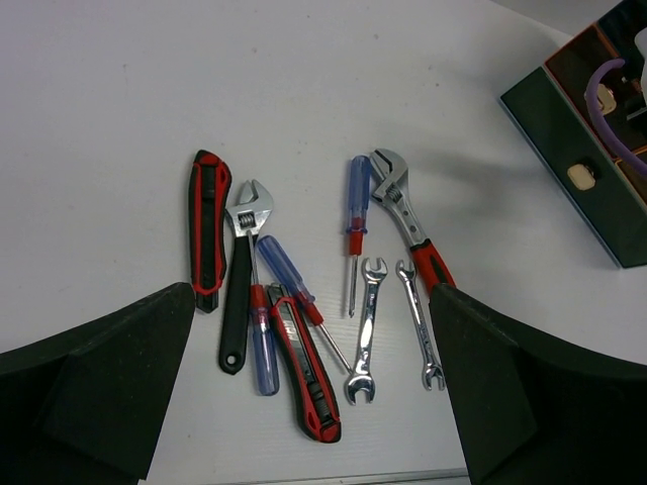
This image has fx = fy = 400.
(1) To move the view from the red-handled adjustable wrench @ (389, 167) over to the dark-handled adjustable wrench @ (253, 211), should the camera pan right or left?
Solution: left
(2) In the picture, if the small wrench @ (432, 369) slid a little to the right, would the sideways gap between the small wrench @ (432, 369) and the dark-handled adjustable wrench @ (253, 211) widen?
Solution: yes
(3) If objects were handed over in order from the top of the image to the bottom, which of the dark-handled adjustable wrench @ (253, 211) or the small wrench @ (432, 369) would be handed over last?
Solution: the small wrench
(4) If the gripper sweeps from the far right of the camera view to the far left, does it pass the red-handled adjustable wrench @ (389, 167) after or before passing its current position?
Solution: before
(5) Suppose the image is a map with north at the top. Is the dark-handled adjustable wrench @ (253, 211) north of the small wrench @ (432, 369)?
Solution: yes
